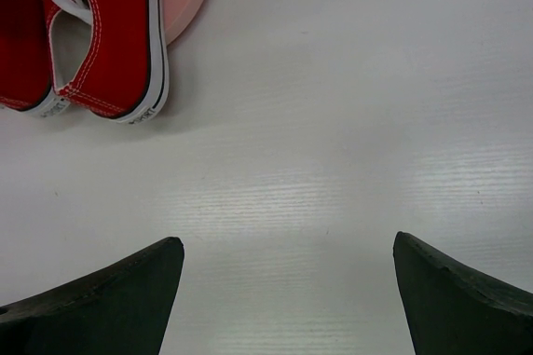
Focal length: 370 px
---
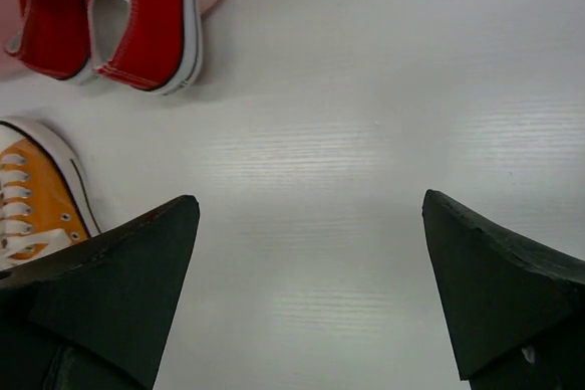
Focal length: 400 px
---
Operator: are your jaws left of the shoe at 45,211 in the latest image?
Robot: No
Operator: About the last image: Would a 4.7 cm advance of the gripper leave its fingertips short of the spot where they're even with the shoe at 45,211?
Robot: Yes
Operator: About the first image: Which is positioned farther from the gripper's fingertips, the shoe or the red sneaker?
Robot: The red sneaker
